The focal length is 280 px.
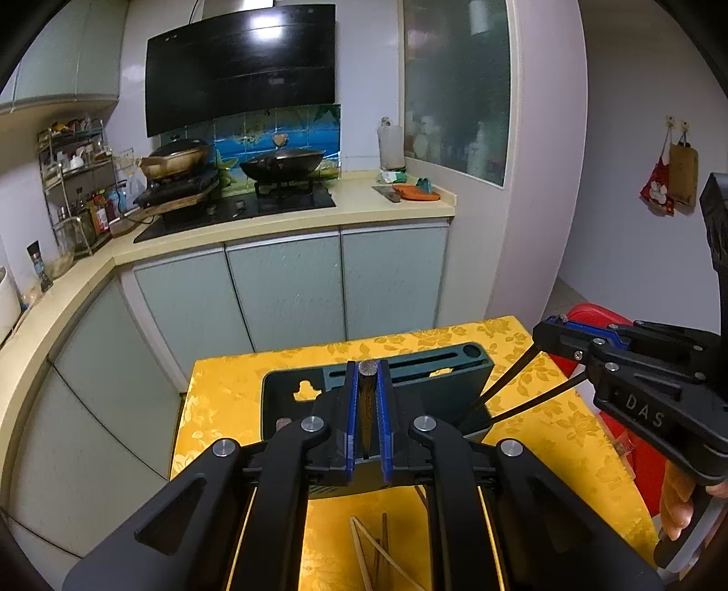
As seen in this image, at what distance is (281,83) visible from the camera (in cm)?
84.8

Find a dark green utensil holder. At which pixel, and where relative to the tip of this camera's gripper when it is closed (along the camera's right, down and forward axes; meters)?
(437, 391), offset (0.069, 0.049, 0.114)

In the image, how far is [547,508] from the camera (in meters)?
0.042

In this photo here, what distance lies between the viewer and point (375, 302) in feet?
3.383

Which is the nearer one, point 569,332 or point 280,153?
point 569,332

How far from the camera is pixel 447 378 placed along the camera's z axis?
9.25 inches

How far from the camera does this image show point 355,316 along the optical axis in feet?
3.430

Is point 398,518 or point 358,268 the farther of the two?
point 358,268

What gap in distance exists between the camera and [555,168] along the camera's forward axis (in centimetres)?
58.0

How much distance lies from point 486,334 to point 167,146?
1.164 metres

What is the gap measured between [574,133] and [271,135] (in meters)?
1.194

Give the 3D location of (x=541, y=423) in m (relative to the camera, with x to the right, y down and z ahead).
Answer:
(0.275, 0.188, 0.338)

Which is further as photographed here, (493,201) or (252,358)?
(493,201)

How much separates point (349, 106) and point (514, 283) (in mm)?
1048

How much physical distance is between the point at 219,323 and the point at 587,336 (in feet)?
3.349

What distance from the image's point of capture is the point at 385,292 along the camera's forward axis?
1.017 metres

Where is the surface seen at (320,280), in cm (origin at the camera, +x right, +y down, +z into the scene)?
(-14.1, -7.0, 92.3)

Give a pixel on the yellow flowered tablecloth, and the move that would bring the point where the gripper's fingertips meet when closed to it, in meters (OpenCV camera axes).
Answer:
(228, 391), offset (-0.220, 0.112, 0.272)

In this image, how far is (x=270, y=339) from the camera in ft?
3.307
